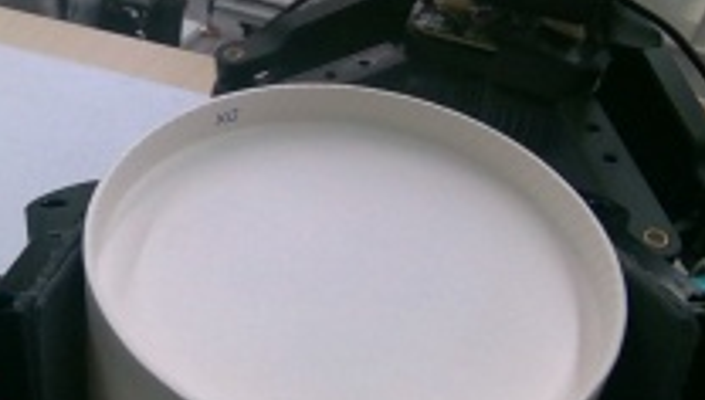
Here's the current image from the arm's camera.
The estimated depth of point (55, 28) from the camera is 0.58 m.
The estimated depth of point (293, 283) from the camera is 0.08 m.
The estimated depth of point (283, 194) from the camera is 0.09 m.
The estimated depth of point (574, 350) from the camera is 0.08 m.
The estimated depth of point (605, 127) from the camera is 0.18 m.
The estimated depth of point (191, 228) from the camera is 0.09 m.
